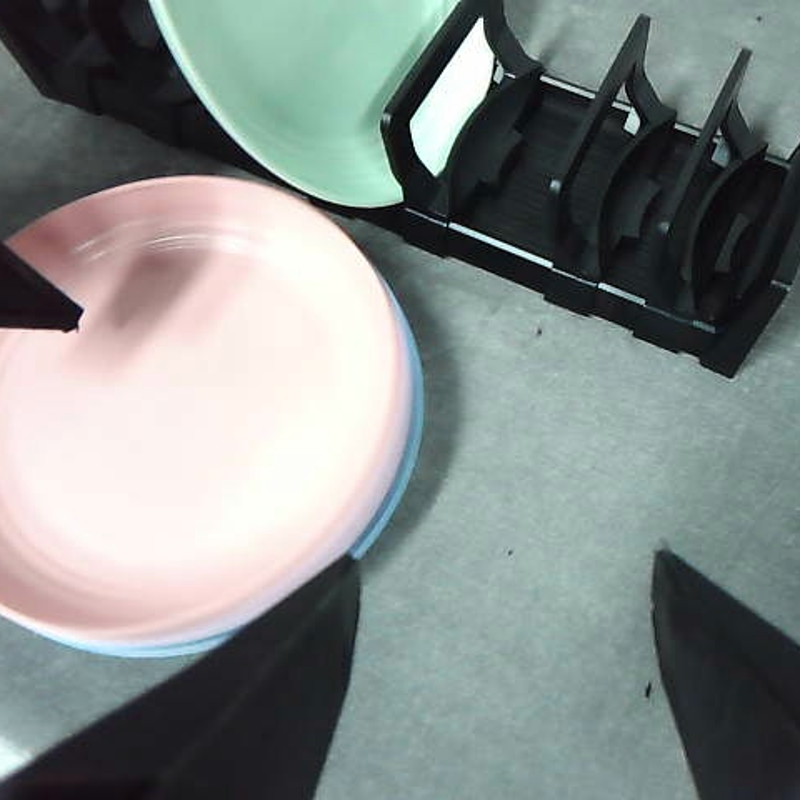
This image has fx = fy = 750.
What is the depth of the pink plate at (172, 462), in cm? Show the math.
Physical size ~ 19.8 cm
Edges: (181, 177), (185, 640)
Size in pixels = sqrt((185 - 181)**2 + (640 - 177)**2) = 463 px
Distance from the camera = focal length * physical size / size in pixels = 750 * 19.8 / 463 = 32.1 cm
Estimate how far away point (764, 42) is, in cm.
43.4
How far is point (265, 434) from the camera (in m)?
0.334
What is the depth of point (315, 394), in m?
0.339
